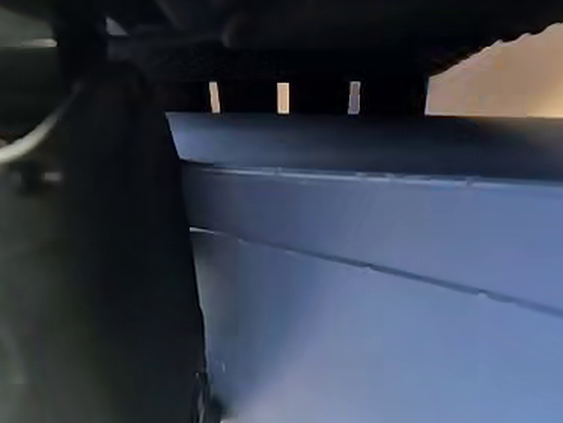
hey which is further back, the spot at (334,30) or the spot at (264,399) spot at (264,399)
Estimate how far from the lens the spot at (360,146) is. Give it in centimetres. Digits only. 6.3
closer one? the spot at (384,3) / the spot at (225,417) spot at (384,3)
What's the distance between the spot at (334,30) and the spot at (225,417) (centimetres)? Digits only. 7.3
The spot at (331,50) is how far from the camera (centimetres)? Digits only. 6.7
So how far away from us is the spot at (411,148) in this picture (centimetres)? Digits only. 6.1
